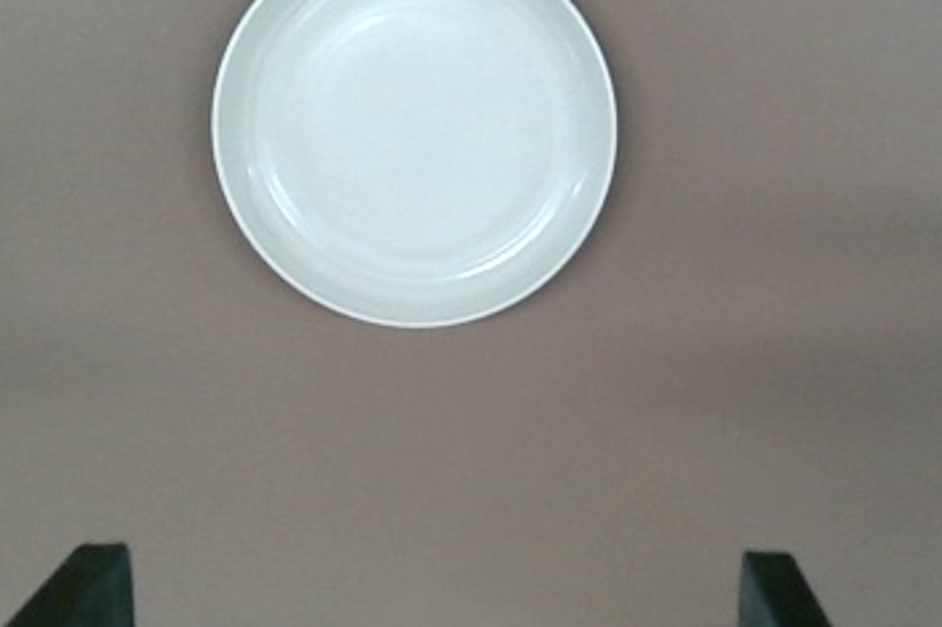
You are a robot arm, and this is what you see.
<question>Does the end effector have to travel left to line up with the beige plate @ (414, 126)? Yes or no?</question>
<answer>yes</answer>
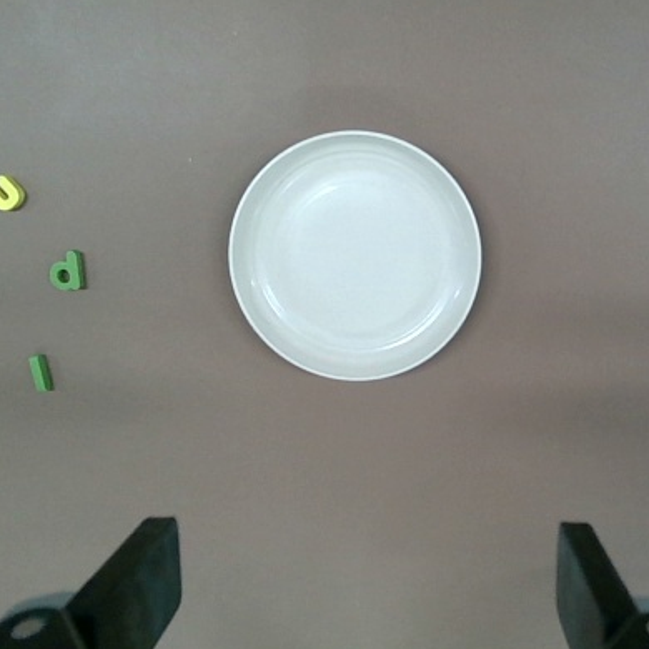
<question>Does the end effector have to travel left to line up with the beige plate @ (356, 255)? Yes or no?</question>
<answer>yes</answer>
